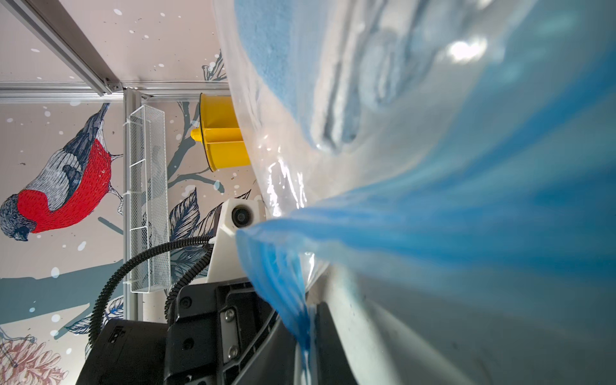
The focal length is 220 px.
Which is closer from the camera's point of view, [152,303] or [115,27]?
[115,27]

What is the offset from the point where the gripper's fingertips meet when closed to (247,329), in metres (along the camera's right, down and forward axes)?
(-0.041, 0.040, 0.055)

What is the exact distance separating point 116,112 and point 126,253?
1.325 feet

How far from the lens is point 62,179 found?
59.7 centimetres

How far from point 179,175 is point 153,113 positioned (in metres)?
0.175

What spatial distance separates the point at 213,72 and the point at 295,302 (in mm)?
759

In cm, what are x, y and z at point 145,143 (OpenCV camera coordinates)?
(-44.1, -12.0, 59.3)

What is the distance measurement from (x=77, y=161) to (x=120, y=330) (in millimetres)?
686

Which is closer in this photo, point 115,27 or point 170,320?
point 170,320

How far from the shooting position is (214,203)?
67.7 cm

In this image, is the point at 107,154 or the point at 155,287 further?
the point at 107,154

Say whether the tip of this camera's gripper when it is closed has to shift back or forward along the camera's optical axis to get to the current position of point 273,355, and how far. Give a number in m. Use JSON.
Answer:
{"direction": "back", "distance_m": 0.029}

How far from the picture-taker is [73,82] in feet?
2.000

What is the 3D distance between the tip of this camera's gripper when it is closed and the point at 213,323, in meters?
0.103

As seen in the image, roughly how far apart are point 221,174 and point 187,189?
10.8cm

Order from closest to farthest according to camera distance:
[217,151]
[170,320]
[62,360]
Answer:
[170,320], [217,151], [62,360]

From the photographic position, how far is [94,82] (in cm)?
58.3

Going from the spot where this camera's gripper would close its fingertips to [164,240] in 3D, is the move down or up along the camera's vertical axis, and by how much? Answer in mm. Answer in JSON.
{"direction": "down", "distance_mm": 75}

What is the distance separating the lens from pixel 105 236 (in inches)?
23.53

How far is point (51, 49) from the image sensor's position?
18.56 inches

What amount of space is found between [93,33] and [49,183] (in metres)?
0.394

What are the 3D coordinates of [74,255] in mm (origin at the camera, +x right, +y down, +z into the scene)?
(-619, 162, 575)

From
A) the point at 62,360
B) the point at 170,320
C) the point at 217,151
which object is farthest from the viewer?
the point at 62,360

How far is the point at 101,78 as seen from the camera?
1.961 feet

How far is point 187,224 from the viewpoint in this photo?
0.650 m

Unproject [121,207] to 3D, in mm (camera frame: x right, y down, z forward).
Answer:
(-530, 47, 617)

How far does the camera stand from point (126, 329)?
7.06 inches
